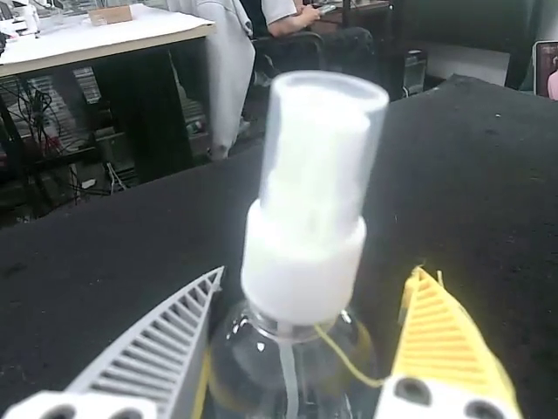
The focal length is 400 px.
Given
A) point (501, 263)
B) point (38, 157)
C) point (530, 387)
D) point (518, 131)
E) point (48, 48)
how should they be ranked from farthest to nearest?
point (38, 157) → point (48, 48) → point (518, 131) → point (501, 263) → point (530, 387)

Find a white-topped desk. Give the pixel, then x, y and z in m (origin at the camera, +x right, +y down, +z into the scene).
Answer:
(97, 36), at (-0.370, -0.364, 0.864)

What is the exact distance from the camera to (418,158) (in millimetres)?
341

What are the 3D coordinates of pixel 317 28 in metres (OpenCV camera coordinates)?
(0.178, -0.624, 1.414)

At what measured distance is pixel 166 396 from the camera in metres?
0.083

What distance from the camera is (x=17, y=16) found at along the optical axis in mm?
971

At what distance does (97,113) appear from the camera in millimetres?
1119

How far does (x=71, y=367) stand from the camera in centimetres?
19.8

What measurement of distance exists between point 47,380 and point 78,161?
1090 millimetres

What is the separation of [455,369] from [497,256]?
7.49 inches

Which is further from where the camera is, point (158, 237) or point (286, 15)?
point (286, 15)

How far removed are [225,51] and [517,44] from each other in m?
1.190

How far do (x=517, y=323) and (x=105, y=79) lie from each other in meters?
1.033

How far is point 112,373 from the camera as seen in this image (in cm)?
8.5

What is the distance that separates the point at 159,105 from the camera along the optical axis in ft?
3.336

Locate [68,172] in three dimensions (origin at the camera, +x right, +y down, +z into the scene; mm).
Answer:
(-584, -93, 1165)

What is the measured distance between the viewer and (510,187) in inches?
11.73

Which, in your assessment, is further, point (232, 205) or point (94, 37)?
point (94, 37)
